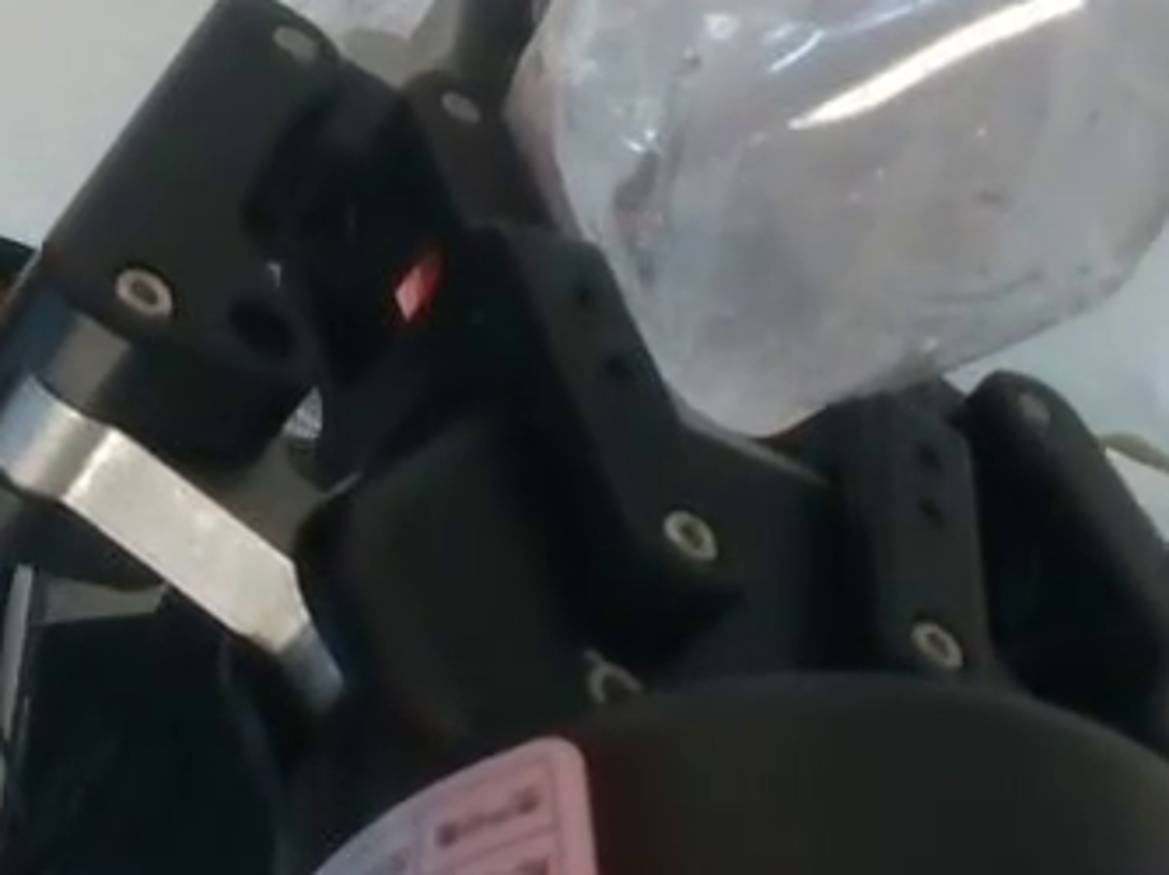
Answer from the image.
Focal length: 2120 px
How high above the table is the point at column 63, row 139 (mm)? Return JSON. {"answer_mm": 0}
